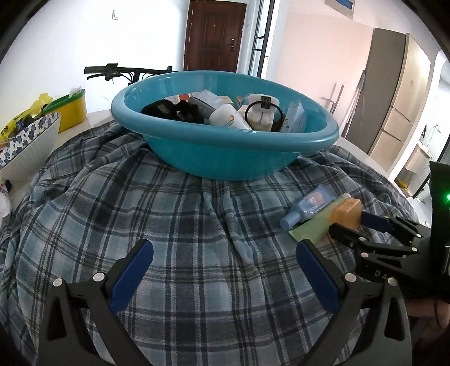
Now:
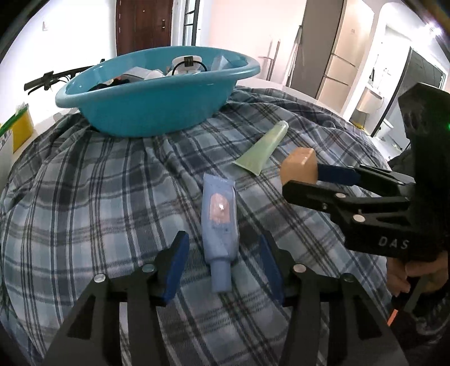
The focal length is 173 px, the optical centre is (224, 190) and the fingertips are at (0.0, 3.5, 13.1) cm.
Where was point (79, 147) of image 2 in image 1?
[129, 166]
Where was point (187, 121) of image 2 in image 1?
[253, 174]
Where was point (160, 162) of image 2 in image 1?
[217, 216]
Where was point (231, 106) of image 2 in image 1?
[298, 163]
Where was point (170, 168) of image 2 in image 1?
[226, 227]
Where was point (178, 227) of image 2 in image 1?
[222, 298]
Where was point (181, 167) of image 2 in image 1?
[238, 232]
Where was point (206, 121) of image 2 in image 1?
[272, 175]
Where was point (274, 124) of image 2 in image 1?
[338, 195]
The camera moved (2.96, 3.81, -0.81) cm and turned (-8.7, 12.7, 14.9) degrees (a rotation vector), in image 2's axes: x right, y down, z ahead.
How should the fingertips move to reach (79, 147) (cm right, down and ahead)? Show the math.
In image 1: (129, 166)
Lens distortion: too large to triangulate
Estimated depth ≈ 16.9 cm
Right of the camera ≈ -20.0 cm
Down from the camera ≈ -5.9 cm
From the fingertips = (right, down, depth) − fingertips = (-20.0, -5.9, 16.9) − (0.0, 3.5, 13.1) = (-20.0, -9.4, 3.8) cm
Is that point where the fingertips would close? no
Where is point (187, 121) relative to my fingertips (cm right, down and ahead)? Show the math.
In image 1: (253, 174)
Lens distortion: too large to triangulate
Estimated depth ≈ 21.1 cm
Right of the camera ≈ -4.9 cm
Down from the camera ≈ -9.0 cm
From the fingertips = (right, down, depth) − fingertips = (-4.9, -9.0, 21.1) − (0.0, 3.5, 13.1) = (-4.9, -12.5, 8.0) cm
Is that point where the fingertips would close? no
